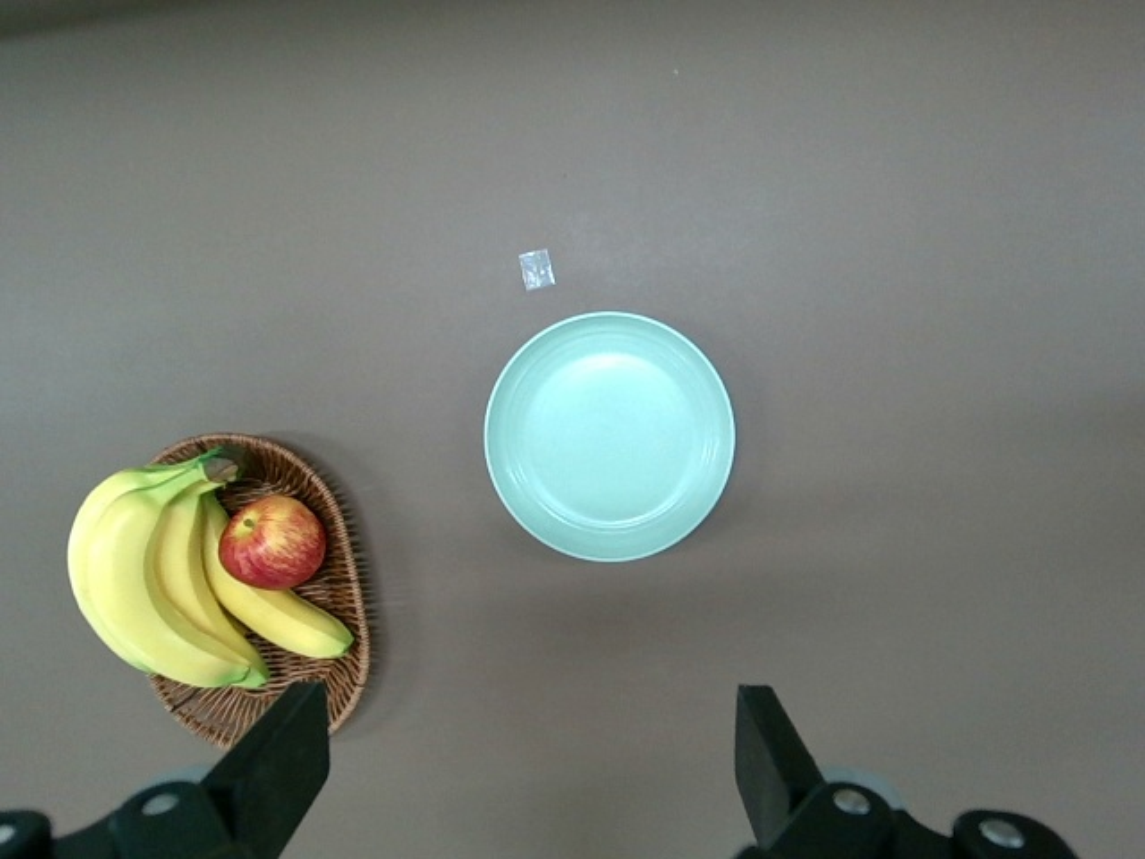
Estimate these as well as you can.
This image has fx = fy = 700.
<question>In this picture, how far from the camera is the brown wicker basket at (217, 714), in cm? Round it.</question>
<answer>approximately 60 cm</answer>
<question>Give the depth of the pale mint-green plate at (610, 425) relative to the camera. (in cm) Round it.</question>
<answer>approximately 56 cm</answer>
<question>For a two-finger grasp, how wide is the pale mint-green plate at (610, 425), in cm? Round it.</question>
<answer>approximately 20 cm</answer>
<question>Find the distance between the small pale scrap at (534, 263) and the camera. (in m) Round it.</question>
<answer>approximately 0.56 m</answer>
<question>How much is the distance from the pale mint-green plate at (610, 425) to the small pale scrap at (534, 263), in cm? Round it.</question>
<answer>approximately 14 cm</answer>
